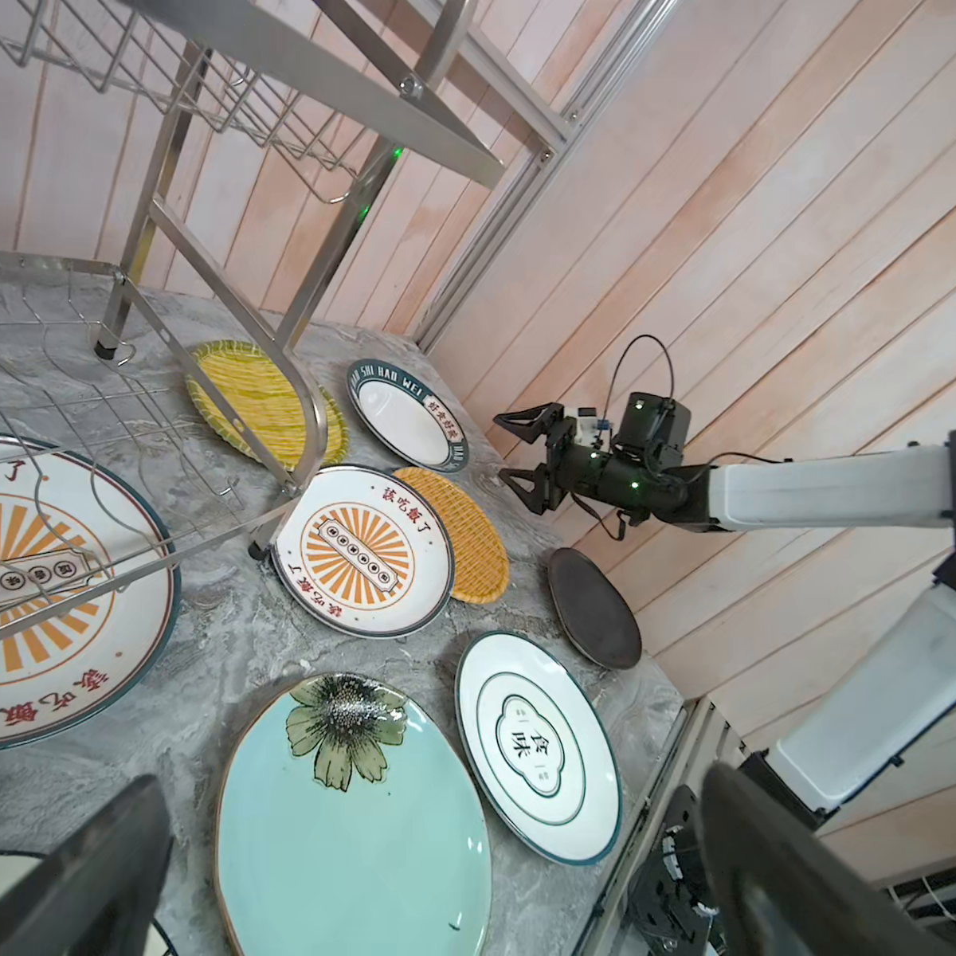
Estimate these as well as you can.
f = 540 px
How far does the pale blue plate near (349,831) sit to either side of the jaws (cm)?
Looks like 5.5 cm to the left.
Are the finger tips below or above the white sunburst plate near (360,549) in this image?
The finger tips appear below the white sunburst plate near (360,549) in the image.
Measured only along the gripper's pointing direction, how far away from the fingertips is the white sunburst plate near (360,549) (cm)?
37.1 cm in the pointing direction.
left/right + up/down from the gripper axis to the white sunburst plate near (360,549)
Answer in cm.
You'd move 7.1 cm to the left and 19.3 cm down.
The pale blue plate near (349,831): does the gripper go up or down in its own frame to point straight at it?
To aim directly at the pale blue plate near (349,831), the end effector must shift, in its own frame, down.
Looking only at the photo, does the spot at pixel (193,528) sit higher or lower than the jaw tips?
In the photo, the spot at pixel (193,528) appears higher than the jaw tips.
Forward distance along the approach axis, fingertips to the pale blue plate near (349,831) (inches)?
Still 6.1 in.
